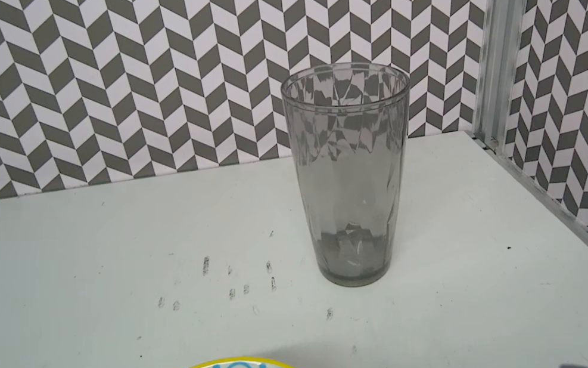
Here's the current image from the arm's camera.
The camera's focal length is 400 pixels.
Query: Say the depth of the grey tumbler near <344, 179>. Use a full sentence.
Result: Looking through the camera, the grey tumbler near <344, 179> is about 24.7 centimetres away.
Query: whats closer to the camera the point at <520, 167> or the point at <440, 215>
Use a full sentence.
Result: Of the point at <520, 167> and the point at <440, 215>, the one in front from the camera's view is the point at <440, 215>.
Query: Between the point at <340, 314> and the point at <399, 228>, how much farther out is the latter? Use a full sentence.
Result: Depth-wise, the point at <399, 228> exceeds the point at <340, 314> by 7.1 centimetres.
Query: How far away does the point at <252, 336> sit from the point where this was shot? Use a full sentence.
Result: Seen from the camera, the point at <252, 336> lies at a depth of 28.3 centimetres.
